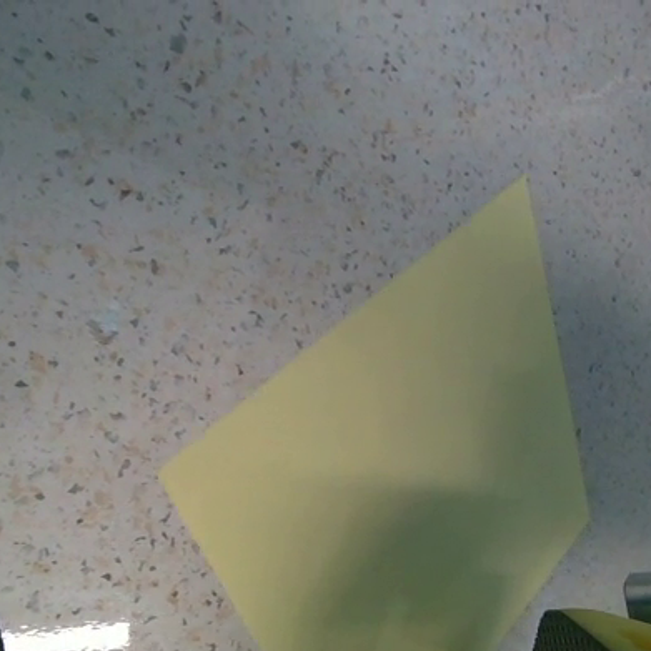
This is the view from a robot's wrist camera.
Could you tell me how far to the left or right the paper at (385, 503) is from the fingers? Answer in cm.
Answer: Right: 4.3 centimetres
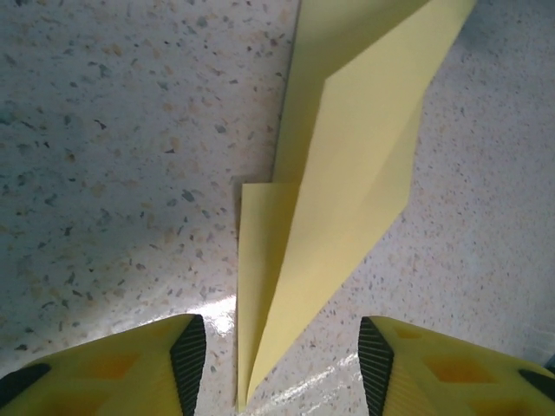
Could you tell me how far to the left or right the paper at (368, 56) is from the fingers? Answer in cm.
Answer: Right: 3.1 centimetres
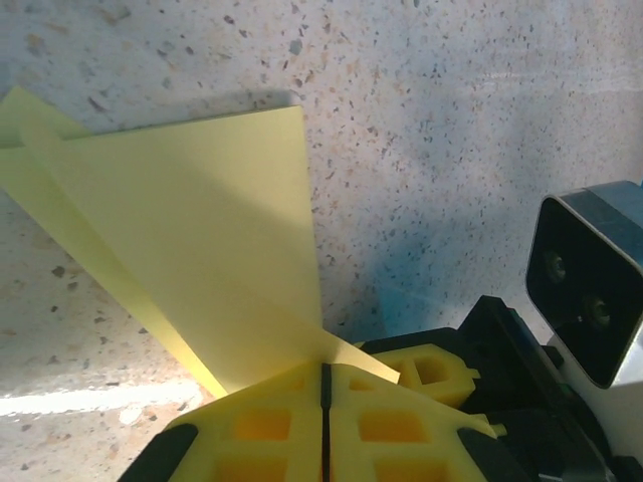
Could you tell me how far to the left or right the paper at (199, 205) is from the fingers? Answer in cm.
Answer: Left: 3.4 centimetres
